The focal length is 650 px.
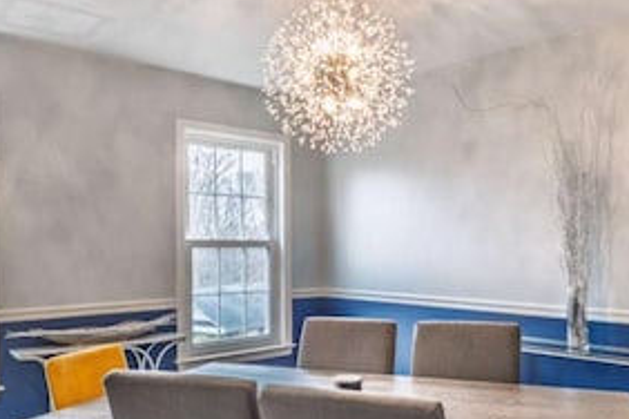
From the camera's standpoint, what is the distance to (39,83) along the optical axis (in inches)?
141

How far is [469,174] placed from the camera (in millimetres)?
3904

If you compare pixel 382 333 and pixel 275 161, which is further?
pixel 275 161

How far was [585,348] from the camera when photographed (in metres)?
3.11

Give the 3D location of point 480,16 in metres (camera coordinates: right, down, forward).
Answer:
(0.82, -0.94, 3.15)

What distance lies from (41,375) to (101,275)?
0.61 metres

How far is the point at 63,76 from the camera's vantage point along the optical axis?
3660 mm

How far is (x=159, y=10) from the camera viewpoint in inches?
121

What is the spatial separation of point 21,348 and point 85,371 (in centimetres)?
112

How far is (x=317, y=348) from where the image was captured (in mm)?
3006

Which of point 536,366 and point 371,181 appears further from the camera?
point 371,181

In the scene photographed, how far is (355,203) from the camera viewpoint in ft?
15.3

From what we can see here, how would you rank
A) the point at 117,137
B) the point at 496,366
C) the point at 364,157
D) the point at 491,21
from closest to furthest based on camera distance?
the point at 496,366 → the point at 491,21 → the point at 117,137 → the point at 364,157

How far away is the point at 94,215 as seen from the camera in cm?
377

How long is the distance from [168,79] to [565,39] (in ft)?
7.67

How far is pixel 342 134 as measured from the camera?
2.51m

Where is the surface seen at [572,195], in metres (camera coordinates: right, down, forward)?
(1.36, -0.08, 3.37)

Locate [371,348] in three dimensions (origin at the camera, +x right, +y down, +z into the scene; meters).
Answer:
(0.26, 0.62, 2.91)

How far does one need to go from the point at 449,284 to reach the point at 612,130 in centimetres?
135

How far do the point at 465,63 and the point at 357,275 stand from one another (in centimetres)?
165

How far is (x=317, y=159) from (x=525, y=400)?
2930mm

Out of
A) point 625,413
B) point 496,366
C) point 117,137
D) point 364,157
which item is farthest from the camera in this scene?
point 364,157

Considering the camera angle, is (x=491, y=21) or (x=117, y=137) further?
(x=117, y=137)
